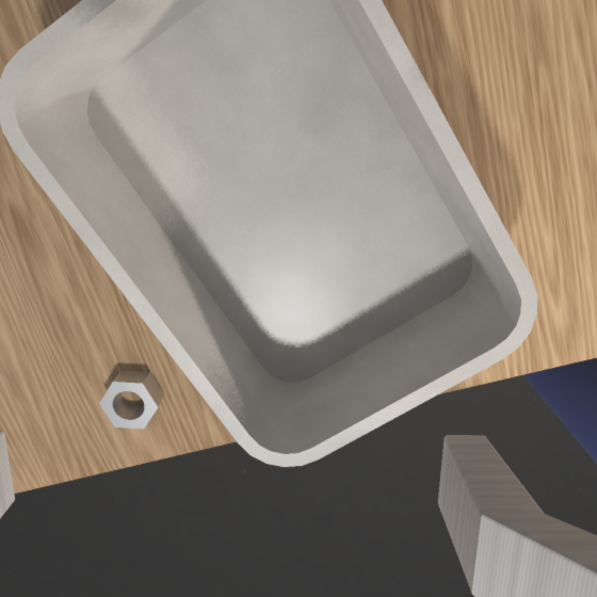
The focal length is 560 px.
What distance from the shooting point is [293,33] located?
0.983 feet

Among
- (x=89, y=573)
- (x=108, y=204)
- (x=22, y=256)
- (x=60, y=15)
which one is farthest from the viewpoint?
(x=89, y=573)

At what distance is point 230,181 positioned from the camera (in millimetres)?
324

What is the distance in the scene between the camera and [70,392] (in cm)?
37.1

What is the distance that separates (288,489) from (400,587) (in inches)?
14.44

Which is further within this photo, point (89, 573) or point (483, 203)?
point (89, 573)

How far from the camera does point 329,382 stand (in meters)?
0.34

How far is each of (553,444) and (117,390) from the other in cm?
107.6

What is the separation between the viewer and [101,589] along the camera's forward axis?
131.6 cm

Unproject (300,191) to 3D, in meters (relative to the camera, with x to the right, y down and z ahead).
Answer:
(0.001, -0.062, 0.325)

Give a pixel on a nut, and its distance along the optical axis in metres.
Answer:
(126, 410), 0.365 metres

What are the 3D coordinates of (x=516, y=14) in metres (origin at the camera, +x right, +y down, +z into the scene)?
(0.115, -0.150, 0.298)

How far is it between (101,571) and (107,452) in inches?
43.49

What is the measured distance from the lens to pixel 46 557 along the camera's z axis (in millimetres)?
1290

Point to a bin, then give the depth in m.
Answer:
(273, 207), 0.328 m

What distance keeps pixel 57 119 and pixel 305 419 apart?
0.657 ft

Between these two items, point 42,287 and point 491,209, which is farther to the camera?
point 42,287

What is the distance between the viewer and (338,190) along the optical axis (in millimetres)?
324

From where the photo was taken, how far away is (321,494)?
1.23 m
